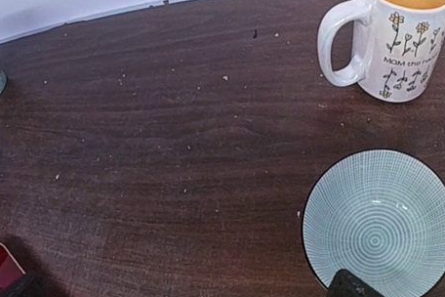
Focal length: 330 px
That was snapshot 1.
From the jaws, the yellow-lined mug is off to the right as seen in the photo.
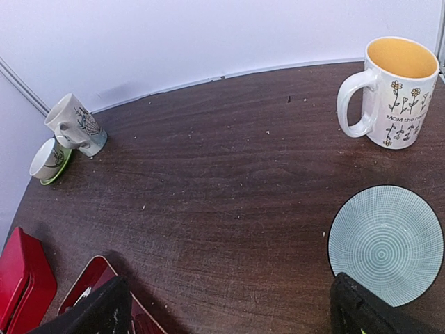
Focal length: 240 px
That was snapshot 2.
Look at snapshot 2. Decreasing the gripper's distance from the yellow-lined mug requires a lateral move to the right.
